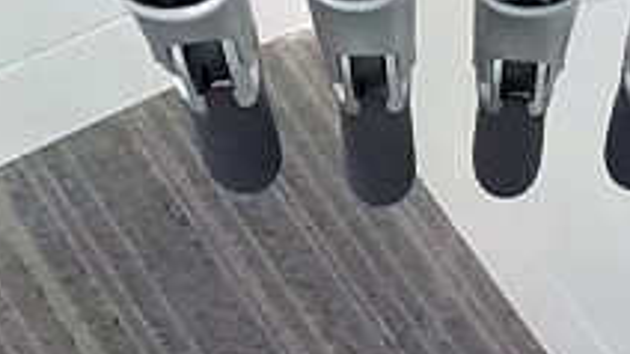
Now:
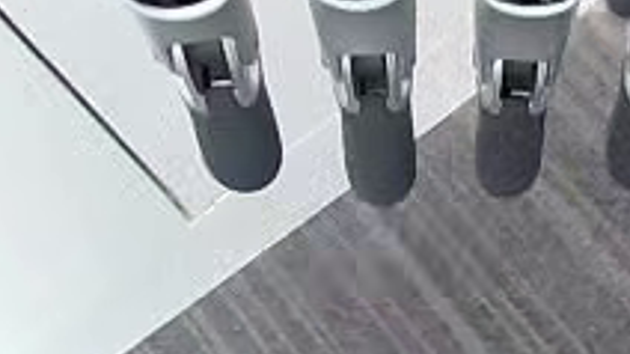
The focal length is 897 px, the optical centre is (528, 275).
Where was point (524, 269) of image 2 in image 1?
[169, 285]
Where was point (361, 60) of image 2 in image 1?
on the gripper
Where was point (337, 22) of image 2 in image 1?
on the gripper
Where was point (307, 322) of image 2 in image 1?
out of view
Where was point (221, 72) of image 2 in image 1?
on the gripper
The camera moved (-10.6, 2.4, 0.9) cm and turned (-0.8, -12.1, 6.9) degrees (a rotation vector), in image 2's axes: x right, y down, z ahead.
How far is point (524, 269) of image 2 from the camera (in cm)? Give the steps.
In image 1: (169, 285)
Lens distortion: small
Without the rotation = (169, 285) rotated by (0.8, 12.1, -6.9) degrees = (377, 302)
Shift in x = 377 - 524 = -147 px
Pixels from centre = 377 - 528 = -151 px
Depth = (focal length * move right - pixels from centre * move ahead) / shift = (897 * (-10.6) - (-151) * 0.9) / (-147) = (-9508.2 - (-135.9)) / (-147) = -9372.3 / (-147) = 63.8 cm
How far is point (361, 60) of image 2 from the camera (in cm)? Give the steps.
In image 1: it moves with the camera, so can't triangulate
Depth: about 15.5 cm
